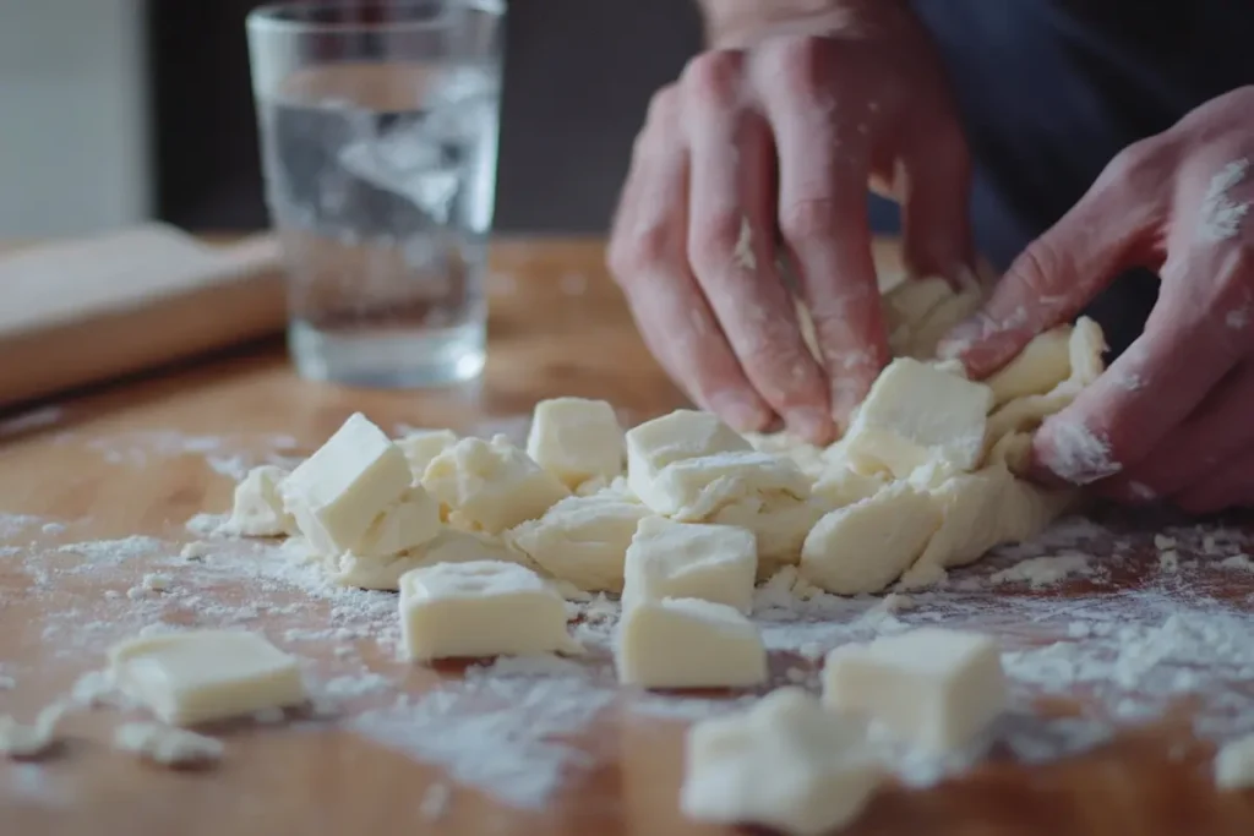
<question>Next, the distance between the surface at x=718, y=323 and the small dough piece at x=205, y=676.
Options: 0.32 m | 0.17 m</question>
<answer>0.17 m</answer>
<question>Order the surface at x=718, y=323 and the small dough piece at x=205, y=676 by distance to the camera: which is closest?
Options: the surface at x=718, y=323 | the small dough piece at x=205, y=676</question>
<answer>the small dough piece at x=205, y=676</answer>
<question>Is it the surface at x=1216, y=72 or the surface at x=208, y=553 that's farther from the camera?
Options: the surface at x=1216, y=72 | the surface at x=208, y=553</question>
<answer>the surface at x=1216, y=72</answer>
